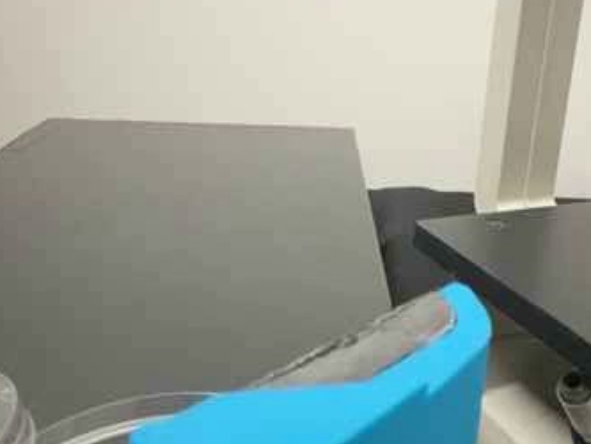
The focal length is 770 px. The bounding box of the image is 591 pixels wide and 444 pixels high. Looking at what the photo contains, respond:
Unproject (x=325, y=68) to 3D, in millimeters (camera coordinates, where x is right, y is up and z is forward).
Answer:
(38, 195, 973)

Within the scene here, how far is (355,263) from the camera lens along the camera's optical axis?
37.2 centimetres

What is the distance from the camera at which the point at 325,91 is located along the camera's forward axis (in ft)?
3.224

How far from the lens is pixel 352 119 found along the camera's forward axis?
3.264ft

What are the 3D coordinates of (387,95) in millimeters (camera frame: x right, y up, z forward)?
(118, 163, 980)

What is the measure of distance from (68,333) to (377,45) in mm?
727

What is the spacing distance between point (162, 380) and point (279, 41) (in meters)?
0.744

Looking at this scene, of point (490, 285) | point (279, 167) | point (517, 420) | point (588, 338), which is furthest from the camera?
point (279, 167)

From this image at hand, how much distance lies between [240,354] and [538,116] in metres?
0.213

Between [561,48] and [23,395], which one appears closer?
[23,395]

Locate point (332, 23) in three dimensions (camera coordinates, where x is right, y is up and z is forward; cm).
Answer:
(4.6, 24.6, 95.4)

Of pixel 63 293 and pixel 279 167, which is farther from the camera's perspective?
pixel 279 167

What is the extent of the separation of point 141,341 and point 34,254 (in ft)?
0.342

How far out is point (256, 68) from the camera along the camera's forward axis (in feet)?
3.209

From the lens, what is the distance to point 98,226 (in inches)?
16.29

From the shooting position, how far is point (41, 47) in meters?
0.984

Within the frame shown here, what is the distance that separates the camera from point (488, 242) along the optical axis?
0.335 metres

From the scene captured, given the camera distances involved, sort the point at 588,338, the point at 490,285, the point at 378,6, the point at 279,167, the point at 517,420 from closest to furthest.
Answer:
the point at 588,338
the point at 490,285
the point at 517,420
the point at 279,167
the point at 378,6

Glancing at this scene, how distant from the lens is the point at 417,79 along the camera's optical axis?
38.23 inches

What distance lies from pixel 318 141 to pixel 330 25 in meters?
0.403

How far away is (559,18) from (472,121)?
62.0 cm

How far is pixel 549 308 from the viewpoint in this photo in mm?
276
